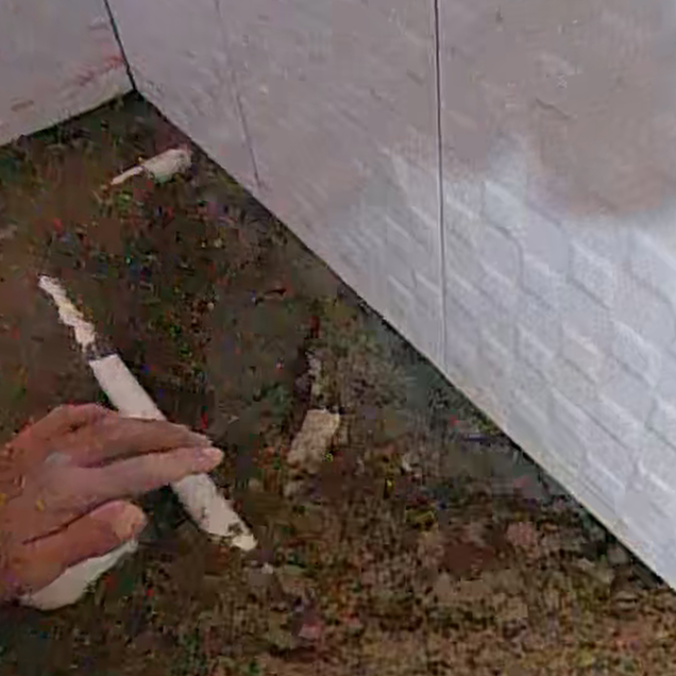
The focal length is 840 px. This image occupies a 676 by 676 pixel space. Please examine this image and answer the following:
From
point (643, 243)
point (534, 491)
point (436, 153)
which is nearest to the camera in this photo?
point (643, 243)

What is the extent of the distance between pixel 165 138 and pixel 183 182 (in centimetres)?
9.3

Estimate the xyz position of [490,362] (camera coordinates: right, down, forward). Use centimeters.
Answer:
(9.6, 1.6, 52.0)

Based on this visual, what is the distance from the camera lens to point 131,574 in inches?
21.08

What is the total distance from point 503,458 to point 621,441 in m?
0.164

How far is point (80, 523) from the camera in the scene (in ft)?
1.593

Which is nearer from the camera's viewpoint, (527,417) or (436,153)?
(436,153)

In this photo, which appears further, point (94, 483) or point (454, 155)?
point (94, 483)

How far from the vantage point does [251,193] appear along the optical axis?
0.776 m

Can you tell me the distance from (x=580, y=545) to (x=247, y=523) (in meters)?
0.223

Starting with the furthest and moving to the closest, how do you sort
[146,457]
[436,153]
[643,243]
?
[146,457] → [436,153] → [643,243]

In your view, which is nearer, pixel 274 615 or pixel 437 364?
pixel 274 615

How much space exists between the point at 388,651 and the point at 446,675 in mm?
34

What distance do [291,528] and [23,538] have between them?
0.175m

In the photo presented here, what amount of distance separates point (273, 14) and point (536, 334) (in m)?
0.262

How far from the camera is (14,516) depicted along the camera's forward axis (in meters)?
0.486

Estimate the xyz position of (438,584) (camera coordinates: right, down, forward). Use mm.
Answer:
(58, 142, 481)

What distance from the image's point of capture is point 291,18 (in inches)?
20.65

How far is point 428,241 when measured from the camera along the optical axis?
52.3cm

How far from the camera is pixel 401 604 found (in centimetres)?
47.4

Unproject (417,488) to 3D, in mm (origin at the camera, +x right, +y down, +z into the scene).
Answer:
(58, 110, 608)

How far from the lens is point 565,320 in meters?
0.429

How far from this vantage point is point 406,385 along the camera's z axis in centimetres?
65.7
